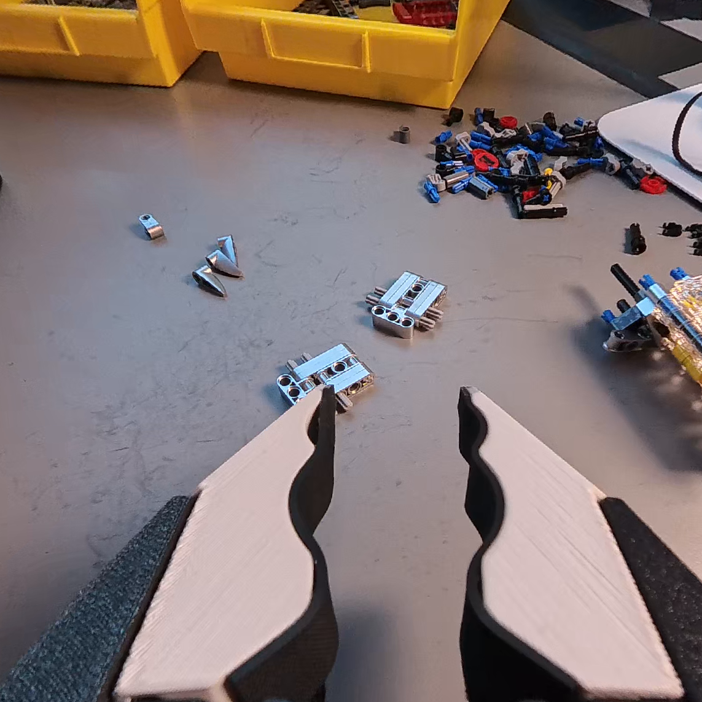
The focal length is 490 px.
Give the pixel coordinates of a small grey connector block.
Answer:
[326, 373]

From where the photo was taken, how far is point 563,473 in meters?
0.094

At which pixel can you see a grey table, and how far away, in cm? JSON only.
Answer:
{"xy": [37, 462], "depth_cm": 22.1}

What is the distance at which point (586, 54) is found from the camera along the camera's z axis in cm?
46.0

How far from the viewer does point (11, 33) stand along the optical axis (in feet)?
1.473

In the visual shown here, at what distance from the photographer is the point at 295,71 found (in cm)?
42.6

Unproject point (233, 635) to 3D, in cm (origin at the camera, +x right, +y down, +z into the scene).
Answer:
(-1.6, 4.0, 6.4)

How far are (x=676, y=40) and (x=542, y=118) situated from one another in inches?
7.61

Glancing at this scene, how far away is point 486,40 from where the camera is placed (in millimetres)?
474

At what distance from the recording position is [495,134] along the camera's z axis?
370mm

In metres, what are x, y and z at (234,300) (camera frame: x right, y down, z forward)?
(-0.060, -0.022, 0.282)

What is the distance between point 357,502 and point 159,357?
5.05 inches

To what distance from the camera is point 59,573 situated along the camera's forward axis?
18.4cm

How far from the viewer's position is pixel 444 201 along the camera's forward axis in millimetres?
330

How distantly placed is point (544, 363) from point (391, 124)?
245 mm

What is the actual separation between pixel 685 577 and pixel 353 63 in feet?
1.334
